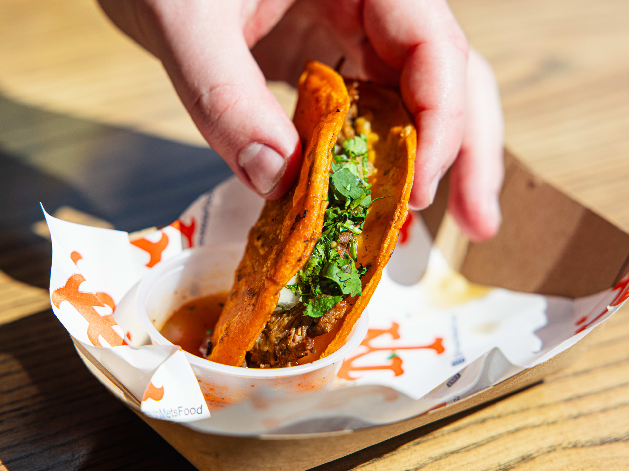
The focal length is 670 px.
Question: Compute the depth of the green herb garnish @ (x=338, y=220) in camera coordinates.
a: 209mm b: 364mm
Answer: a

Question: What distance separates the orange-red tortilla @ (x=309, y=206) from the shredded beef filling @ (x=294, y=324)?
a: 40mm b: 58mm c: 84mm
Answer: a

Question: Can you tell how far the shredded beef filling @ (x=294, y=324) is from the camera?
a: 374mm b: 211mm
Answer: b

